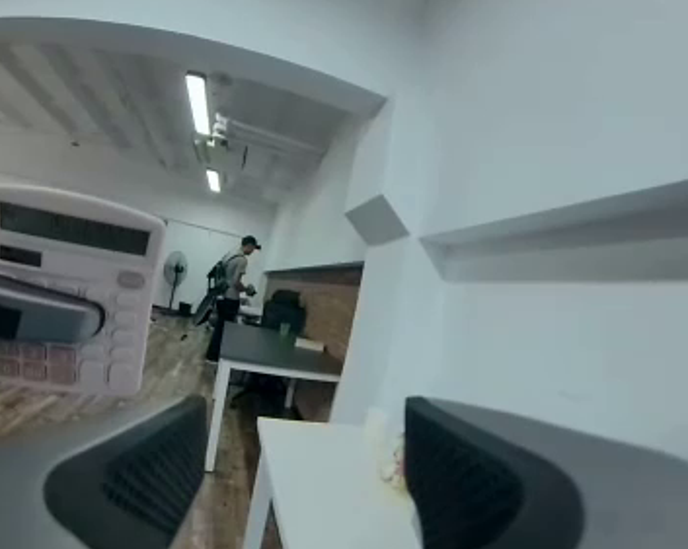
(1) the surface at <209, 98> vs the surface at <464, 228>, which is further away
Solution: The surface at <209, 98>
(2) From the viewpoint of this shot, is the surface at <570, 306> under 40 in away? Yes or no?
Solution: Yes
(3) Of the surface at <437, 224> and the surface at <373, 503>, which has the smaller depth?
Solution: The surface at <373, 503>
(4) Can you tell me whether the surface at <285, 349> or the surface at <264, 0> is closer to the camera?
Solution: The surface at <264, 0>
